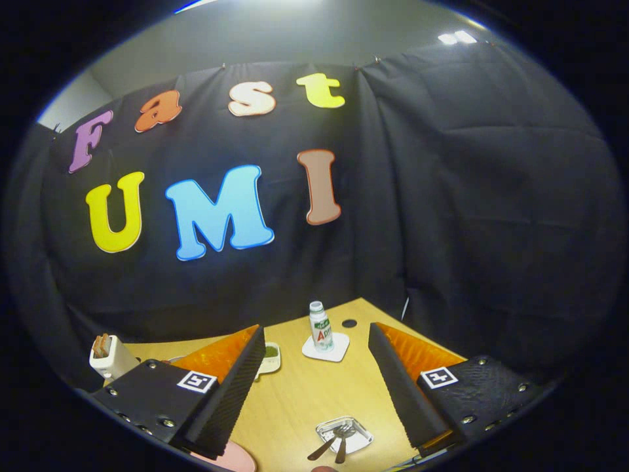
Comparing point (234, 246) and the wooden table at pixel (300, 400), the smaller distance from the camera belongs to the wooden table at pixel (300, 400).
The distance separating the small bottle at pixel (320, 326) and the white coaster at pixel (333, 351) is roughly 12.0 cm.
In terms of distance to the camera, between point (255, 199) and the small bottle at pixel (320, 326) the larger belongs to point (255, 199).
